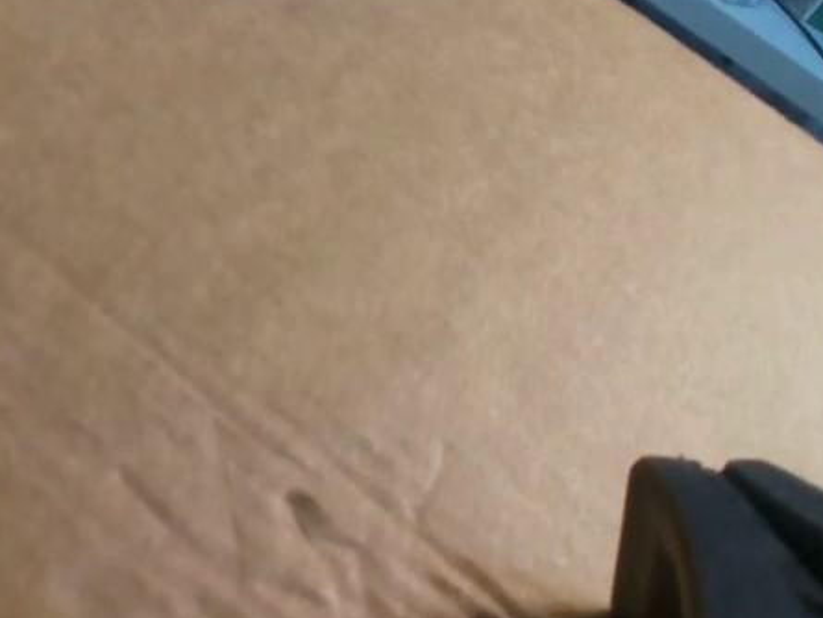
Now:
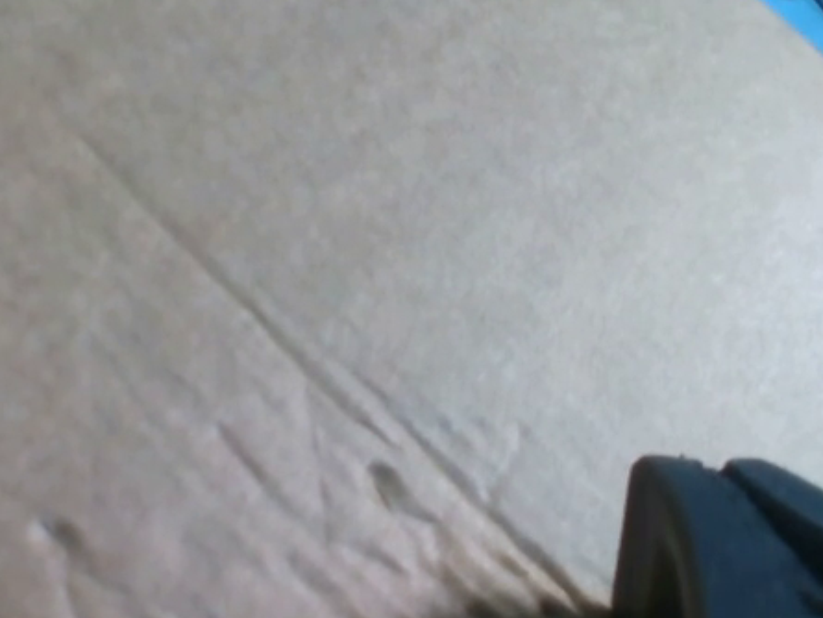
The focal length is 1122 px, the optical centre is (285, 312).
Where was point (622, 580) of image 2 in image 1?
on the gripper
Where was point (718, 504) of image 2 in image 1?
on the gripper
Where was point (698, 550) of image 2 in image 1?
on the gripper
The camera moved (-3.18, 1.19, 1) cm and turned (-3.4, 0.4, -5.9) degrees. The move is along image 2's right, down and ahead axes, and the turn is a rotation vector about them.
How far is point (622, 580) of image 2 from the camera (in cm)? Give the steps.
Match in image 1: it moves with the camera, so can't triangulate
Depth ≈ 11.5 cm
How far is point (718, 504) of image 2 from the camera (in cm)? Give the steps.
Match in image 1: it moves with the camera, so can't triangulate
Depth ≈ 10.4 cm
